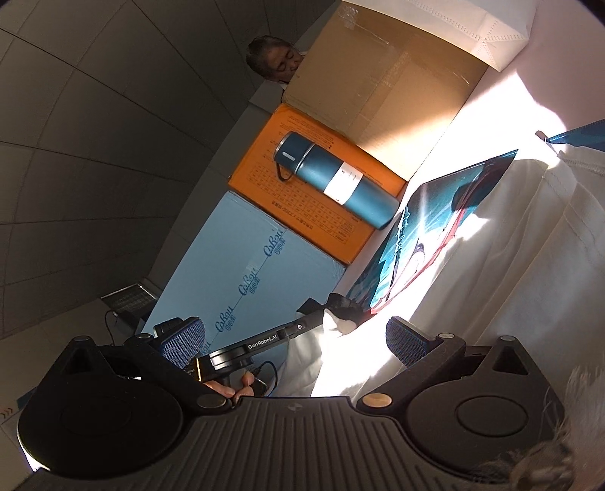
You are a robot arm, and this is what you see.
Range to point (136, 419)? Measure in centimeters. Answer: 4.6 centimeters
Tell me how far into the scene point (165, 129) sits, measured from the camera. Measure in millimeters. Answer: 2543 millimeters
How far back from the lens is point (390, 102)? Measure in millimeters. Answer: 404 millimeters
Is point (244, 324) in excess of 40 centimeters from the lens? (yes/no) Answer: Yes
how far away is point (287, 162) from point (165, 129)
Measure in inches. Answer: 107.2 inches
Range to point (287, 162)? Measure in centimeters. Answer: 44.6 centimeters
